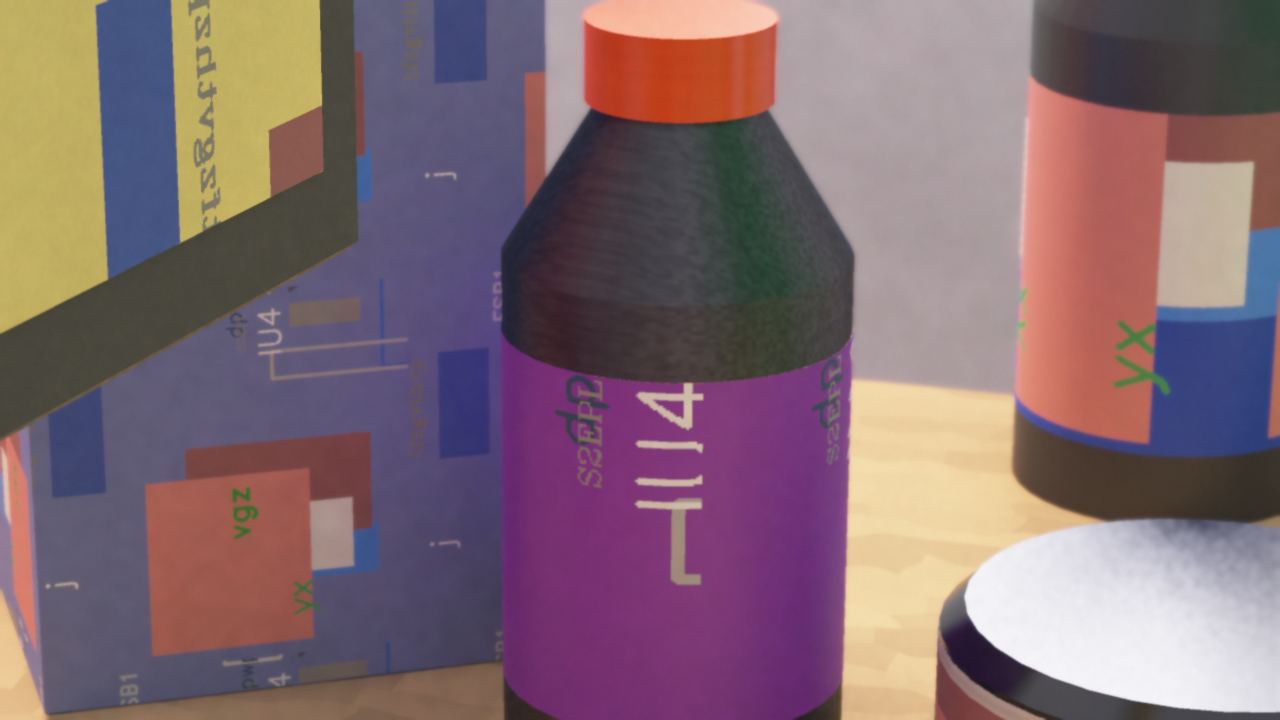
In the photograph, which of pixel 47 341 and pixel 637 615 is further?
pixel 637 615

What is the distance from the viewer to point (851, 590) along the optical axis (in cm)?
62.6

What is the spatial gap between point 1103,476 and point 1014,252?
43.8cm

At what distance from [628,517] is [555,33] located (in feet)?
1.989

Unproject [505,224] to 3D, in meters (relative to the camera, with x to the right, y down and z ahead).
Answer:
(-0.023, -0.023, 0.567)

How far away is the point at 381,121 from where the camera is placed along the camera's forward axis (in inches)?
21.86

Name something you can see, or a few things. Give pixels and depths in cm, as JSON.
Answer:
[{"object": "bottle", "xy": [676, 392], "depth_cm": 51.1}]

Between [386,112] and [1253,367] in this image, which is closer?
[386,112]

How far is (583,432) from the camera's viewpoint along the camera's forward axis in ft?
1.697

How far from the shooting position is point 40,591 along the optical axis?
22.16 inches

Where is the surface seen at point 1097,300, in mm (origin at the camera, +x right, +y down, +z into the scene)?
(88, -11, 648)

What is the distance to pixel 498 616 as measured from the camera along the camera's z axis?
590mm

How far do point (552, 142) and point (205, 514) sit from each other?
0.565m

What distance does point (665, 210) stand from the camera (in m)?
0.510

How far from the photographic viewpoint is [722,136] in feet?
1.686

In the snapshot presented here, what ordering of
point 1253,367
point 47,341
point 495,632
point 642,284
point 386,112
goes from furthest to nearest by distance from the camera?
point 1253,367, point 495,632, point 386,112, point 642,284, point 47,341

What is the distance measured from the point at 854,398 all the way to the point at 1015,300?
37.7 cm

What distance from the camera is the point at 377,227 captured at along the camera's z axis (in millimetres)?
561
